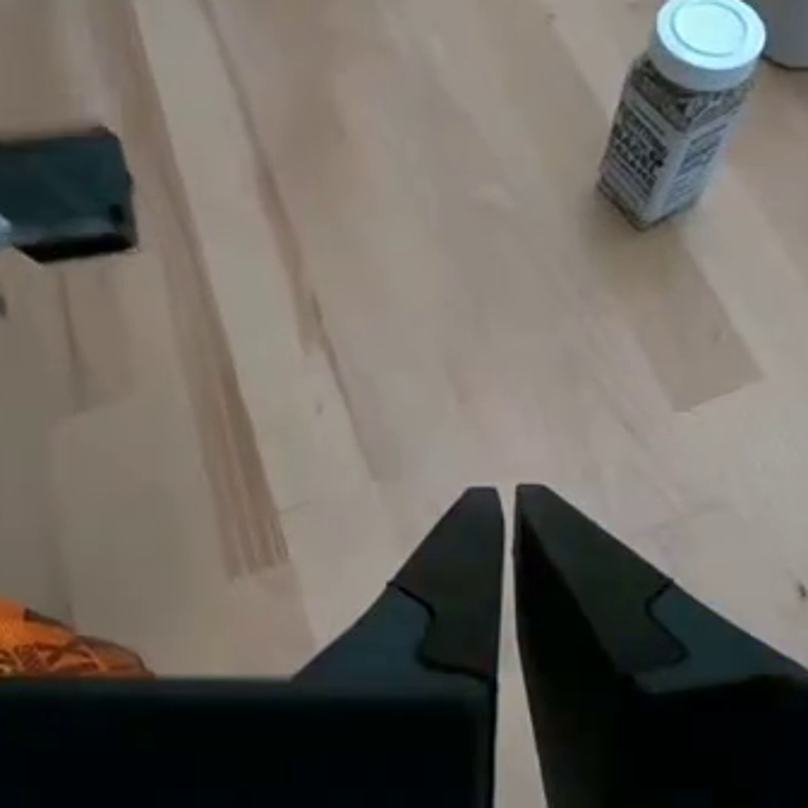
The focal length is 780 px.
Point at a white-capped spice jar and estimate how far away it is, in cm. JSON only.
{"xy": [689, 77], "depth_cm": 31.3}
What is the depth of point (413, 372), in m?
0.370
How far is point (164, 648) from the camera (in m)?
0.320
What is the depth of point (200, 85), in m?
0.449
